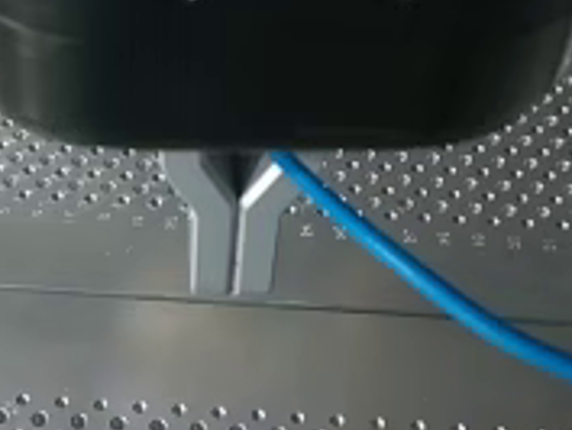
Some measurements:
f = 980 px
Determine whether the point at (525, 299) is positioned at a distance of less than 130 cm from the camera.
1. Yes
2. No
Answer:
1.
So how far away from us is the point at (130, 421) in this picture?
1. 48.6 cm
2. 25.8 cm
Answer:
1.
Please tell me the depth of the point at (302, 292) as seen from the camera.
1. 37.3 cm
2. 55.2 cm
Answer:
2.
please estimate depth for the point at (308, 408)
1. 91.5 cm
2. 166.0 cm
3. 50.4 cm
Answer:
3.
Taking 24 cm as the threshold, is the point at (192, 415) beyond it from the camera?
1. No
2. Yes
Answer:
2.
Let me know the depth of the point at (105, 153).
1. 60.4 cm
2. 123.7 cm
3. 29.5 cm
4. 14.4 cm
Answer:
1.
